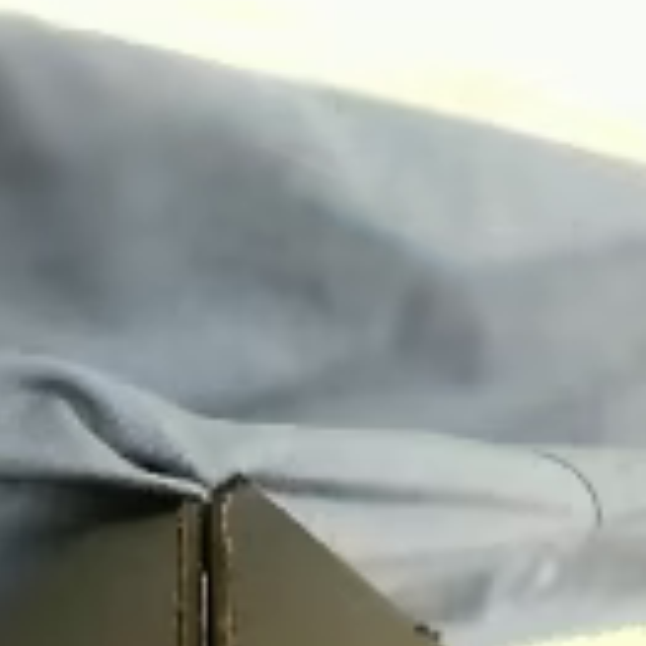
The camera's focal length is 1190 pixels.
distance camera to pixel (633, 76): 14 inches.
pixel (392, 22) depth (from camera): 11 inches.
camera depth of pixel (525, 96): 13 inches.
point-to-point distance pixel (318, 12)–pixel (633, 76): 5 inches.
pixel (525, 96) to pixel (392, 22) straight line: 2 inches.
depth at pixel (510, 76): 13 inches.
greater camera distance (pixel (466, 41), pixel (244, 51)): Pixel (466, 41).
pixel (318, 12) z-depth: 11 inches.
